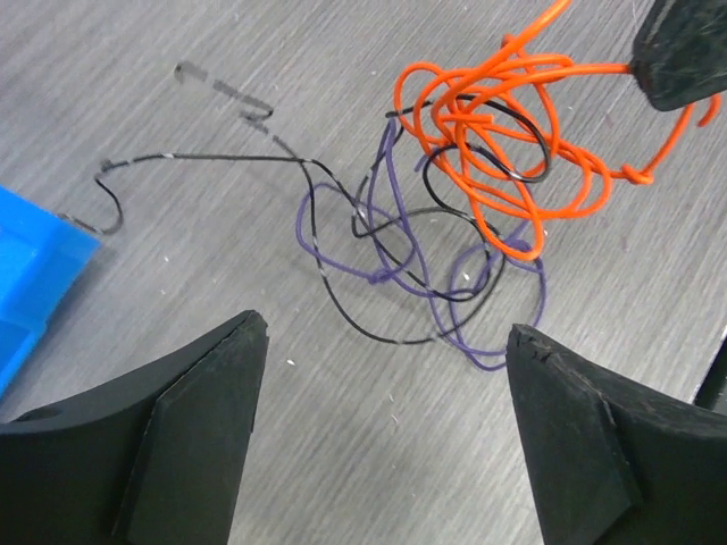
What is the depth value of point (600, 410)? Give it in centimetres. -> Around 8.1 centimetres.
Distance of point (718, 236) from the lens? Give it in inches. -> 10.0 inches.
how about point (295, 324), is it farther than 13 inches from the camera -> No.
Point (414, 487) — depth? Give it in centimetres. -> 22.1 centimetres.
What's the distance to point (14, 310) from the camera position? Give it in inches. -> Approximately 7.5 inches.
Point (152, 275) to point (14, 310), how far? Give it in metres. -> About 0.060 metres apart.
